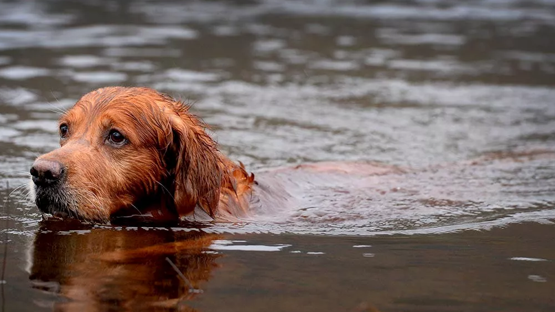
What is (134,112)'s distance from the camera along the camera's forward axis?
20.1 ft

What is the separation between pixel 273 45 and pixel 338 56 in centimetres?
122

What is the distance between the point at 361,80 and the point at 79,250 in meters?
7.39

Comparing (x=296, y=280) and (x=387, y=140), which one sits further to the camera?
(x=387, y=140)

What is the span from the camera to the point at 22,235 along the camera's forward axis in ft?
20.3

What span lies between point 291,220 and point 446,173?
2189 millimetres

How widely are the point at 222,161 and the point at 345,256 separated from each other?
1239mm

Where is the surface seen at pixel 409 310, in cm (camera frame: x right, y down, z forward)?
(72, 84, 479)

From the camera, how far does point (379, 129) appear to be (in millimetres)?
10369

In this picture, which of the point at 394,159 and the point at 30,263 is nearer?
the point at 30,263

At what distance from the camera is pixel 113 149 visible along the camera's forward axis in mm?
6083

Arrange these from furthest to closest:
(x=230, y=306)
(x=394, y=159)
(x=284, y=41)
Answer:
(x=284, y=41), (x=394, y=159), (x=230, y=306)

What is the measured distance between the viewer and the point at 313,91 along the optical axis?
12.0m

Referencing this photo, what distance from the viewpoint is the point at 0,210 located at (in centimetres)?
695

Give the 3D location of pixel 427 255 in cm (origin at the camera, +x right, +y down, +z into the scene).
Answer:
(100, 66, 590)

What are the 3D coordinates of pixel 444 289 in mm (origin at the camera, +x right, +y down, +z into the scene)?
(976, 780, 5172)

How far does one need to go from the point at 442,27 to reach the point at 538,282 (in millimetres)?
12085

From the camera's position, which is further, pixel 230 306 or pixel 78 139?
pixel 78 139

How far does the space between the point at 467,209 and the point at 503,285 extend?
2126mm

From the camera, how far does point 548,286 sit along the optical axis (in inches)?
207

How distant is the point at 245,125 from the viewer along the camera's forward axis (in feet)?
33.6

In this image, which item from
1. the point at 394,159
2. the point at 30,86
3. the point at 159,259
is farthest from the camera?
the point at 30,86

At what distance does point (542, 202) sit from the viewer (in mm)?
7685
